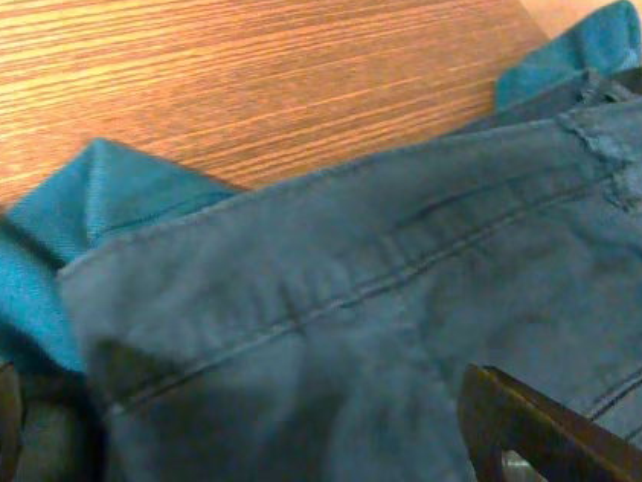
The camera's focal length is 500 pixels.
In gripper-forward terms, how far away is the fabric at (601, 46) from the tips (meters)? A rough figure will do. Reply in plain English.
The forward offset of the fabric at (601, 46) from the gripper's fingertips along the gripper's pointing direction is 0.15 m.
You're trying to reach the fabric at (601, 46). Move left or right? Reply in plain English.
The fabric at (601, 46) lies to the gripper's right.
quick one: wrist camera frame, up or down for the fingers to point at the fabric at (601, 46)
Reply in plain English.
In this camera frame, the fingers aim at the fabric at (601, 46) once they move up.
